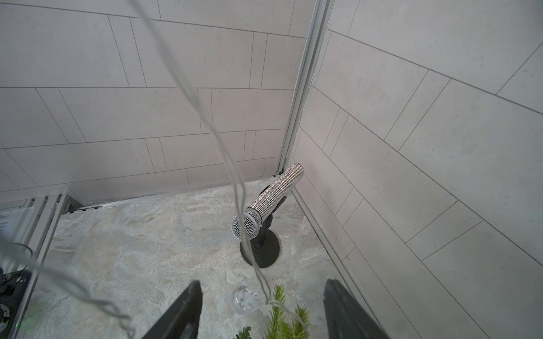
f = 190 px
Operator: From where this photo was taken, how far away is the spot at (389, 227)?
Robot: roughly 0.42 m
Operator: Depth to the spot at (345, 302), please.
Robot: roughly 0.08 m
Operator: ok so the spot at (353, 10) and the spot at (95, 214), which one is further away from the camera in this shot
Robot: the spot at (95, 214)
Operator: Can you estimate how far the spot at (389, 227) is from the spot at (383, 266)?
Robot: roughly 0.10 m
